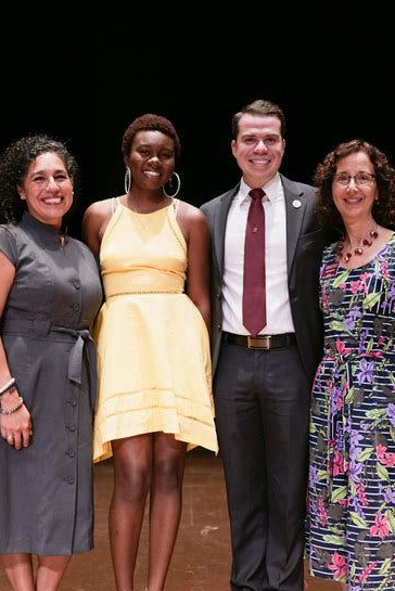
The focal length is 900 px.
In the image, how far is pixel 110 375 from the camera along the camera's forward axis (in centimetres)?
270

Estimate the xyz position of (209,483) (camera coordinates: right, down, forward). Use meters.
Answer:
(0.07, 1.07, 5.07)

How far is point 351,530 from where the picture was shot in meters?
2.55

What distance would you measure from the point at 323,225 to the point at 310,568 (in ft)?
3.41

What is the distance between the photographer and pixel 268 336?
9.03ft

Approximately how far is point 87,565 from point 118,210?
158 centimetres

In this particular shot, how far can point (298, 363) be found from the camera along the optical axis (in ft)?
9.04

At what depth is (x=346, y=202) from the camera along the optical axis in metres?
2.64

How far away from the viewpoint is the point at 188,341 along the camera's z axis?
9.01 ft

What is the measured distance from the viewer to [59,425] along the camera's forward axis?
261cm

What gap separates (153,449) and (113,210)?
76cm

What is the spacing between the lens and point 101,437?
2670 millimetres

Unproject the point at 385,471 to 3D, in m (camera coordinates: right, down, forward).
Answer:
(0.53, 0.50, 2.53)

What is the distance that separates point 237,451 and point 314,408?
295 mm

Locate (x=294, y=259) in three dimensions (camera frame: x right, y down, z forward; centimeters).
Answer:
(30, -11, 277)

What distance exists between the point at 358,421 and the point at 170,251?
2.52 feet

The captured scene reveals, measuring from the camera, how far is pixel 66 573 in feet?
11.5

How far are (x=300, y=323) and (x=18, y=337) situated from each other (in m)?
0.85
